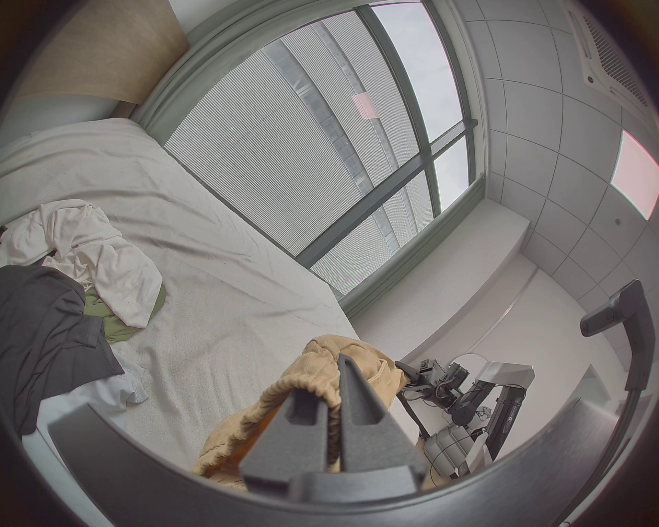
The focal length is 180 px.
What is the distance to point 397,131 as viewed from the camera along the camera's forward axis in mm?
1241

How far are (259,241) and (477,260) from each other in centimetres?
230.8

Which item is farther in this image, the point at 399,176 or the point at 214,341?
the point at 399,176

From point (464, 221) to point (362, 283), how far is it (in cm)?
166.0

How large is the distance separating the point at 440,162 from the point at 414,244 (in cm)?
93.8

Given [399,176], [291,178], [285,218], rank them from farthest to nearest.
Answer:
[399,176], [285,218], [291,178]

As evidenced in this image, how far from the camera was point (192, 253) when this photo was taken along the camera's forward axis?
0.445 meters

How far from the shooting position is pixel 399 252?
6.193 ft

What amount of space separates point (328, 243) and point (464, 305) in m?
1.677

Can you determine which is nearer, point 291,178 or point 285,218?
point 291,178

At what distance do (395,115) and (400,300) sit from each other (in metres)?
1.887

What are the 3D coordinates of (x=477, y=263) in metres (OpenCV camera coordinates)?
(1.775, -0.002, 1.724)

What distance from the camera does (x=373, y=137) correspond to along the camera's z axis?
3.942ft

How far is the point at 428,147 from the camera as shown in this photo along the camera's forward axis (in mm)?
1392

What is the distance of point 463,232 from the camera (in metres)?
1.964

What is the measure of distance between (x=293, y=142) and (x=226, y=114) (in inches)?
17.89

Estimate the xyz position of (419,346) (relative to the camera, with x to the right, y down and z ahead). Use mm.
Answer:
(991, 902, 1704)

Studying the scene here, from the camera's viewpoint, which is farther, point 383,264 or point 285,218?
point 383,264

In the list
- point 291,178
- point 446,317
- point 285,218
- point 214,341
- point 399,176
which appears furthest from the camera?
point 446,317

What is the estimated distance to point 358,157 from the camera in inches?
49.88

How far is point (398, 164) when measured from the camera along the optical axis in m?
1.451

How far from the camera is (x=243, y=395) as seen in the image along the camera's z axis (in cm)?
29.1

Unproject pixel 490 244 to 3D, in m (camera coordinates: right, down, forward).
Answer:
(2.010, -0.240, 1.710)
